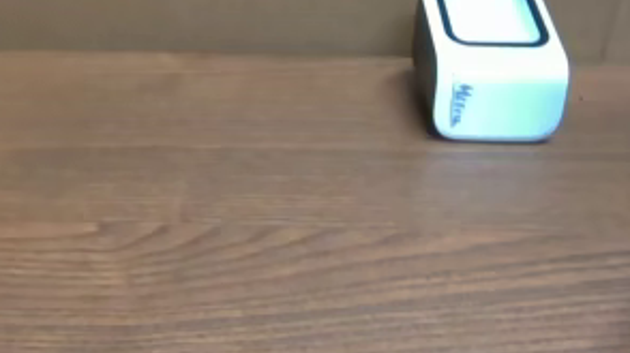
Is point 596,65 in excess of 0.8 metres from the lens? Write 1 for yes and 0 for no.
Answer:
0
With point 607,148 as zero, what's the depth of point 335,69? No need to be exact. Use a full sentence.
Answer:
How much farther point 335,69 is than point 607,148 from the camera: 0.09 metres.
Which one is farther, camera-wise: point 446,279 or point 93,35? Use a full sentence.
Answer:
In terms of distance to the camera, between point 446,279 and point 93,35 the larger belongs to point 93,35.
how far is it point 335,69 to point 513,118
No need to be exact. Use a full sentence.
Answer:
From point 335,69 to point 513,118 it is 0.16 metres.
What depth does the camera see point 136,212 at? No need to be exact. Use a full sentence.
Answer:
Measured from the camera, point 136,212 is 0.41 metres away.
